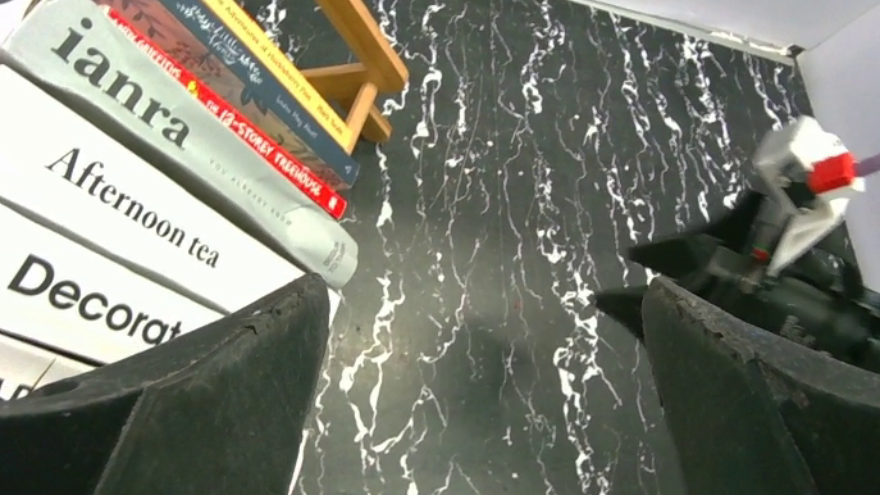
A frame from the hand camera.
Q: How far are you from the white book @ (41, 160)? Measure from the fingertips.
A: ~189 mm
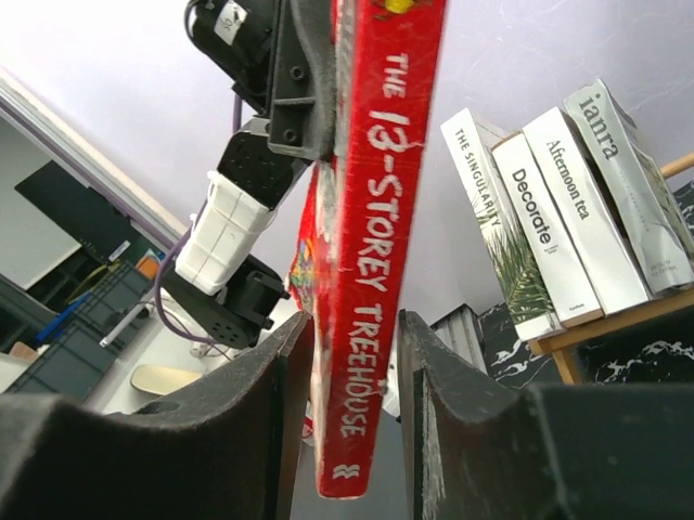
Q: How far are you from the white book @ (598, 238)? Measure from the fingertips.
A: ~389 mm
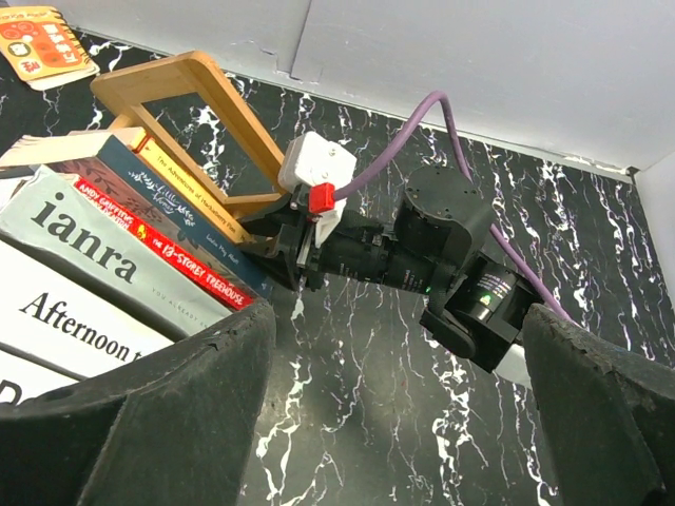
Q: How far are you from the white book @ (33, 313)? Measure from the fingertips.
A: ~210 mm
